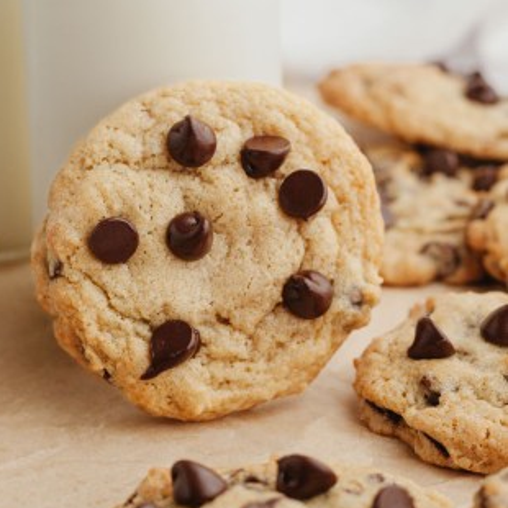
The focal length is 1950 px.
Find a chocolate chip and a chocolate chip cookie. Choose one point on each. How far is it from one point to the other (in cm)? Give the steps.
Chocolate chip: pixel (171, 346), depth: about 41.2 cm
Chocolate chip cookie: pixel (210, 246), depth: about 42.0 cm
Gap across the image: about 2.3 cm
Depth gap = 42.0 - 41.2 = 0.8 cm
Distance = sqrt(gap across the image^2 + depth gap^2) = sqrt(2.3^2 + 0.8^2) = 2.4 cm
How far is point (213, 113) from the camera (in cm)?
42.7
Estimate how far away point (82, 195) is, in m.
0.419
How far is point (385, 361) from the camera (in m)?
0.423
